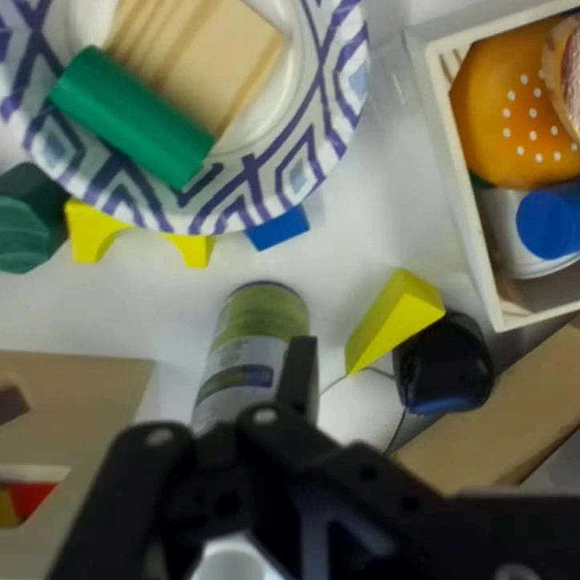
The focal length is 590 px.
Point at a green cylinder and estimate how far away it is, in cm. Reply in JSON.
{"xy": [131, 118], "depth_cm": 24.1}
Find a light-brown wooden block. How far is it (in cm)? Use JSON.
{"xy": [206, 57], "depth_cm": 25.5}
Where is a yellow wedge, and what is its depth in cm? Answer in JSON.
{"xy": [396, 318], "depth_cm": 29.2}
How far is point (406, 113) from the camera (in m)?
0.281
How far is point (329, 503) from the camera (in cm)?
8.9
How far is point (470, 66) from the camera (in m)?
0.227
